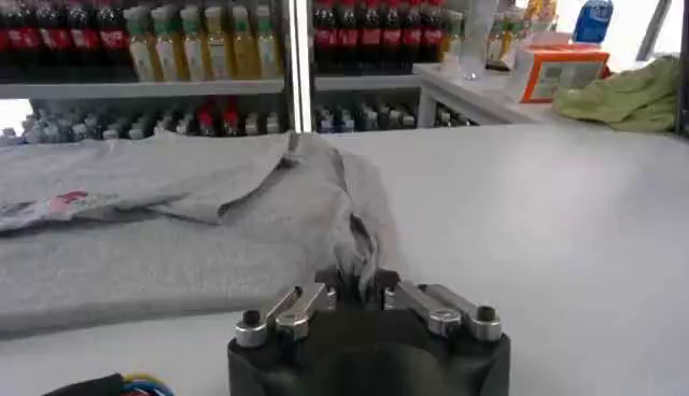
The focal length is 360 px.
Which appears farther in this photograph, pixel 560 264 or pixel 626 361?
pixel 560 264

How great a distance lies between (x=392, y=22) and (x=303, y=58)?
1.007ft

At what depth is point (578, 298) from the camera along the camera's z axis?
7.51 inches

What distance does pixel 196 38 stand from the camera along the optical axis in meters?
0.966

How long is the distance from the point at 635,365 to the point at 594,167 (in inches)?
9.40

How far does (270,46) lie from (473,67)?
563mm

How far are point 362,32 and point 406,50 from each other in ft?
0.494

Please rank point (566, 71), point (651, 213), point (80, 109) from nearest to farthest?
point (651, 213) → point (566, 71) → point (80, 109)

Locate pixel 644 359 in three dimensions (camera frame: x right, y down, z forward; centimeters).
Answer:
(13.4, 7.1, 16.0)

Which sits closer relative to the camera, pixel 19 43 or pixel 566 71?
pixel 566 71

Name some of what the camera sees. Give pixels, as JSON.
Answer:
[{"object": "shirt", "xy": [163, 238]}]

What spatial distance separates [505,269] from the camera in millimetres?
211

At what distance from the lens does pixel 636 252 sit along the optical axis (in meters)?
0.226

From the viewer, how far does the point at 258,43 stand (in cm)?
101.0

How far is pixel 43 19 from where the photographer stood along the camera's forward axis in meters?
0.951

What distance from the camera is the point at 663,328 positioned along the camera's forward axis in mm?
176

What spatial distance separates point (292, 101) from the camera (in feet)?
3.632

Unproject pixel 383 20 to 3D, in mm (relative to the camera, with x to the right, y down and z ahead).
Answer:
(109, -568, 1099)
